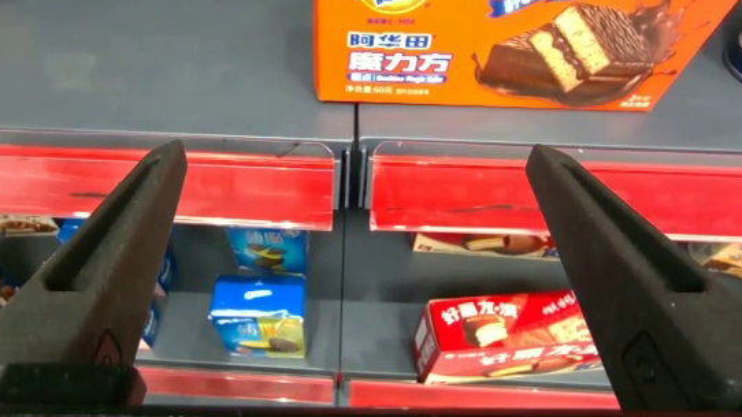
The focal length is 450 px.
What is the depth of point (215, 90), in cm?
24.7
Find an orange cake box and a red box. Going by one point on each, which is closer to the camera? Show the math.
Orange cake box: at (519, 15), depth ≈ 19.3 cm
Red box: at (489, 337), depth ≈ 45.6 cm
Depths: 19.3 < 45.6
Answer: orange cake box
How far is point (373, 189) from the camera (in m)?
0.224
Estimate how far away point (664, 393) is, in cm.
7.4
